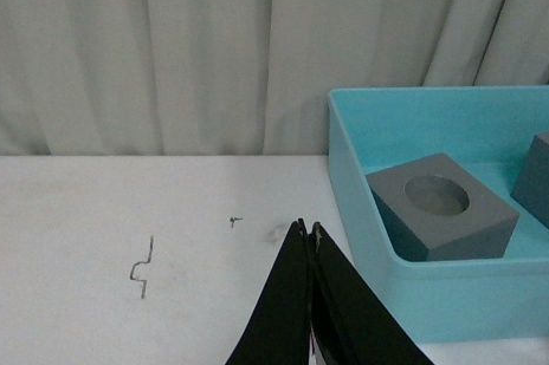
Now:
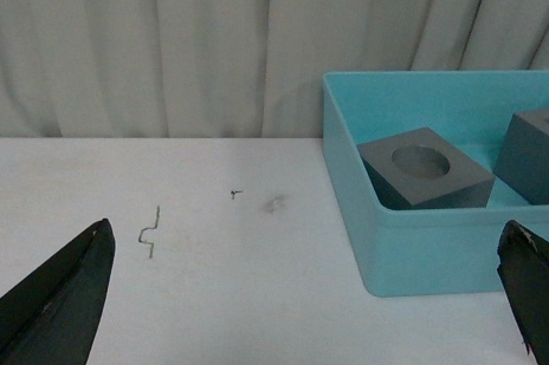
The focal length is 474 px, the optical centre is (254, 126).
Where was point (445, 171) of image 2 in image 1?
[464, 207]
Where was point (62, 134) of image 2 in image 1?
[50, 151]
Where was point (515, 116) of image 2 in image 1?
[536, 138]
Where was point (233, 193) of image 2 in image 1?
[232, 220]
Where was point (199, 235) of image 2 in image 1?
[195, 271]
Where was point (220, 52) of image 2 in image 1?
[218, 67]
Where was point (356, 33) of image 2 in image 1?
[365, 47]
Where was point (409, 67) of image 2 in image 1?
[422, 82]
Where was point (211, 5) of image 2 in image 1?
[207, 17]
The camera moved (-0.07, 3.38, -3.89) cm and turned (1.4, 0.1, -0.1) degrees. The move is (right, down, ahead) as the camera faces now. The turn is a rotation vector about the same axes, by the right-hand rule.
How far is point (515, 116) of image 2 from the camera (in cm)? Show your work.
In image 1: (536, 138)
Lens distortion: small
With the camera's turn undone = (536, 138) rotated by (-1.4, -0.1, 0.1) degrees = (535, 150)
Shift in y = 150 - 116 = 34 px
Pixels from centre = 150 - 126 = 24 px
Depth = (focal length × move down - pixels from centre × move ahead) / shift = (474 × 3.38 - 24 × (-3.89)) / 34 = (1602.12 - (-93.36)) / 34 = 1695.48 / 34 = 49.9 cm
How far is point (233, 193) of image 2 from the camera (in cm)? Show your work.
In image 1: (232, 220)
Lens distortion: small
With the camera's turn undone = (232, 220) rotated by (-1.4, -0.1, 0.1) degrees = (231, 232)
Shift in y = 232 - 193 = 39 px
Pixels from centre = 232 - 126 = 106 px
Depth = (focal length × move down - pixels from centre × move ahead) / shift = (474 × 3.38 - 106 × (-3.89)) / 39 = (1602.12 - (-412.34)) / 39 = 2014.46 / 39 = 51.7 cm
